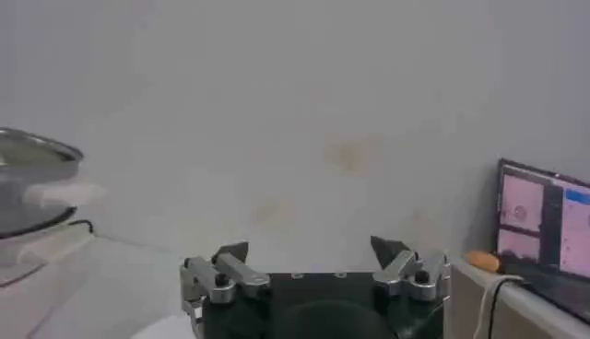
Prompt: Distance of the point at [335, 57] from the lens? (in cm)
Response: ~66.7 cm

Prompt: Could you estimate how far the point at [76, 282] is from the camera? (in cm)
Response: ~48.7 cm

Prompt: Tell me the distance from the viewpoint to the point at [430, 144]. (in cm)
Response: ~70.6 cm

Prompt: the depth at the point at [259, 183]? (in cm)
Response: ~68.0 cm

